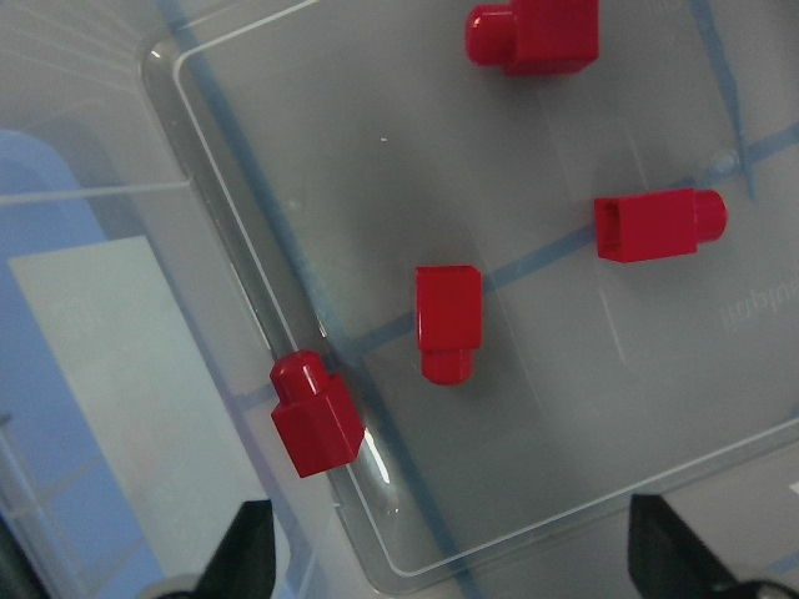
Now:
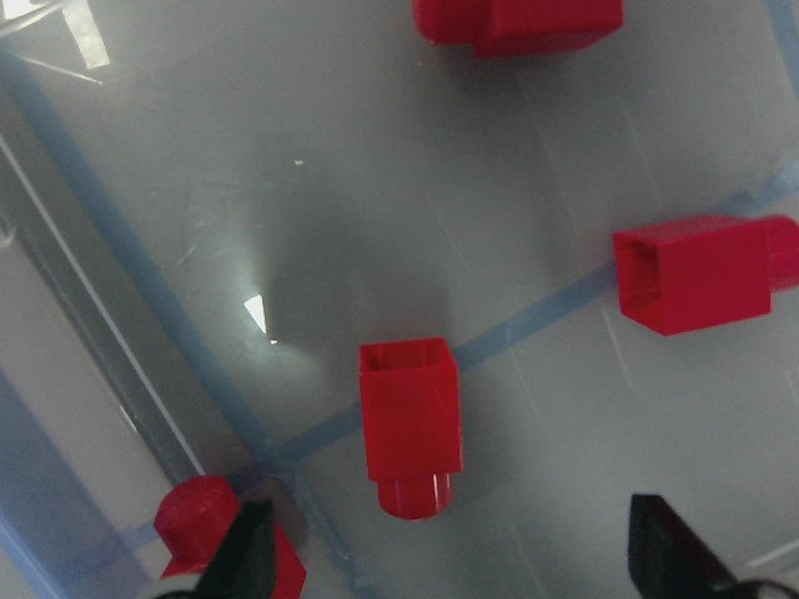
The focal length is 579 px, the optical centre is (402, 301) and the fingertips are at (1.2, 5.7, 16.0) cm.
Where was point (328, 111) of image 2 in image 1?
[405, 107]
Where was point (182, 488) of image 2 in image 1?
[289, 356]
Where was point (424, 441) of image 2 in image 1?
[457, 324]
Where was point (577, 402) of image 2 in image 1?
[567, 320]
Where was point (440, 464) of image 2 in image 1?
[466, 341]
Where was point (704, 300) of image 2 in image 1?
[650, 240]
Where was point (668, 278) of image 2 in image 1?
[626, 225]
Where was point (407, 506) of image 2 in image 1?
[441, 374]
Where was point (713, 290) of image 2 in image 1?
[656, 234]
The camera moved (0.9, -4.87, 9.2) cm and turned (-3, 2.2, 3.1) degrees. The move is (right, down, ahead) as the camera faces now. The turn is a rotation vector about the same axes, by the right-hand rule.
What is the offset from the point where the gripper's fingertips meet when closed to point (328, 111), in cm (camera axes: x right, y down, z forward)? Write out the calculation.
Match in image 1: (405, 107)
Lens distortion: small
Corrected for the turn = (405, 107) rotated by (3, -2.2, -3.1) degrees = (371, 73)
Shift in x = 371 − 328 = 43 px
Pixels from centre = 371 − 402 = -31 px
Depth = (focal length × move right − pixels from centre × move ahead) ÷ shift = (579 × 0.9 − (-31) × 9.2) ÷ 43 = (521.1 − (-285.2)) ÷ 43 = 806.3 ÷ 43 = 18.8 cm
Right of the camera = (x − centre x) × depth ÷ focal length = (328 − 402) × 18.8 ÷ 579 = -2.4 cm
Down from the camera = (y − centre y) × depth ÷ focal length = (111 − 301) × 18.8 ÷ 579 = -6.2 cm
From the fingertips = (right, down, depth) − fingertips = (-2.4, -6.2, 18.8) − (1.2, 5.7, 16.0) = (-3.6, -11.9, 2.8) cm
Would closing now pinch that exact spot? no
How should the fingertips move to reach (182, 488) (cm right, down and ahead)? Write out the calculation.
Match in image 1: (289, 356)
Lens distortion: small
Corrected for the turn = (289, 356) rotated by (3, -2.2, -3.1) degrees = (269, 333)
Shift in y = 333 − 488 = -155 px
Pixels from centre = 333 − 301 = 32 px
Depth = (focal length × move down − pixels from centre × move ahead) ÷ shift = (579 × (-4.87) − 32 × 9.2) ÷ (-155) = (-2819.73 − 294.4) ÷ (-155) = -3114.13 ÷ (-155) = 20.1 cm
Right of the camera = (x − centre x) × depth ÷ focal length = (182 − 402) × 20.1 ÷ 579 = -7.6 cm
Down from the camera = (y − centre y) × depth ÷ focal length = (488 − 301) × 20.1 ÷ 579 = 6.5 cm
From the fingertips = (right, down, depth) − fingertips = (-7.6, 6.5, 20.1) − (1.2, 5.7, 16.0) = (-8.8, 0.8, 4.1) cm
Would closing now pinch that exact spot? no
